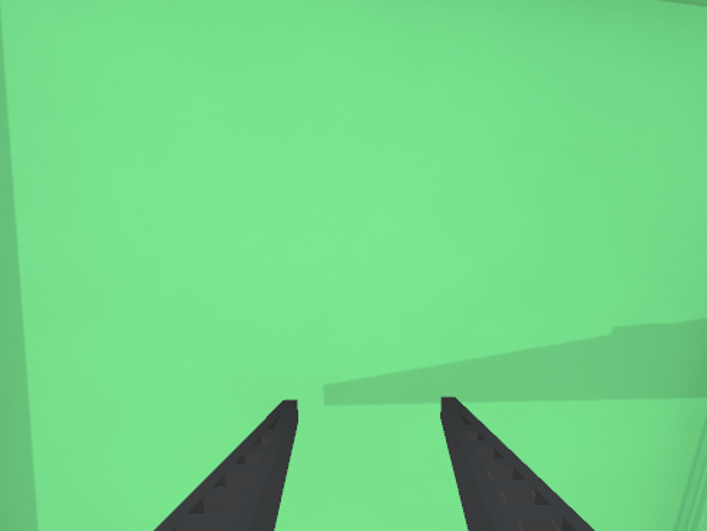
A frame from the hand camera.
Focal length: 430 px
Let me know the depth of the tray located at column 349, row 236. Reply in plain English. Along the camera's viewing axis, the tray located at column 349, row 236 is 10.4cm out.
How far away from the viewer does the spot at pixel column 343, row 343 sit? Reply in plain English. The z-distance from the camera to the spot at pixel column 343, row 343 is 11.0cm.
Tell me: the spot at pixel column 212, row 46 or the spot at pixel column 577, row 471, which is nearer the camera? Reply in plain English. Of the spot at pixel column 212, row 46 and the spot at pixel column 577, row 471, the lower depth value goes to the spot at pixel column 212, row 46.
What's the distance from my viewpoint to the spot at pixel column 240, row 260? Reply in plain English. The camera is separated from the spot at pixel column 240, row 260 by 10.6cm.
